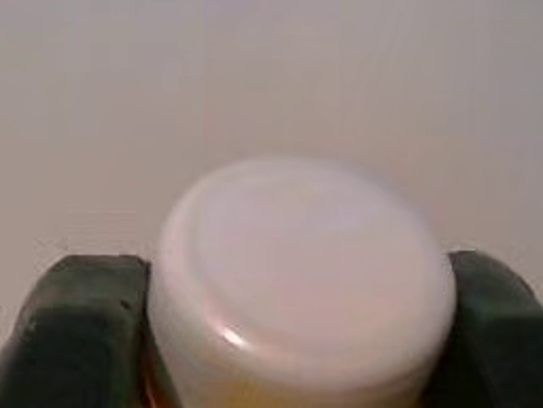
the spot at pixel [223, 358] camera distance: 7.0 cm
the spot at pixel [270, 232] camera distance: 7.9 cm
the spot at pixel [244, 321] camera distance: 7.1 cm
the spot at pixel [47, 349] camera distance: 7.0 cm
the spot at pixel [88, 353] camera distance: 6.9 cm
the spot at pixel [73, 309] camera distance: 7.5 cm
